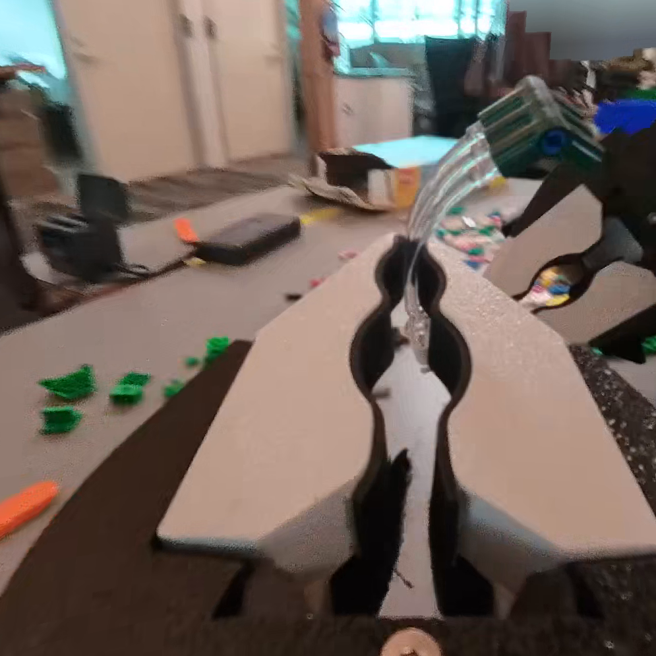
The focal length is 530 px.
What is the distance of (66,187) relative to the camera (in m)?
4.16

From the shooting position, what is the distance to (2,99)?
363.7 centimetres

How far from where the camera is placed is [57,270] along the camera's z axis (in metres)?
0.58

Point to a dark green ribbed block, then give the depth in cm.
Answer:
[529, 128], 9.7 cm

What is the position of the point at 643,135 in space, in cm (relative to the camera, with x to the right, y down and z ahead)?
(14.3, -8.7, 21.3)

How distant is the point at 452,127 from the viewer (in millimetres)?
2349

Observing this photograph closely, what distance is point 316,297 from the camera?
10.9 cm

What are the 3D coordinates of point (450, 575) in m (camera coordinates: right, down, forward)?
(0.054, 0.101, 0.221)

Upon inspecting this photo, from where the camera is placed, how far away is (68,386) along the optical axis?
0.37 meters

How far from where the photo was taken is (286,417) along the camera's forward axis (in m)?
0.08

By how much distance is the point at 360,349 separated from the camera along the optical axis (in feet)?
0.32
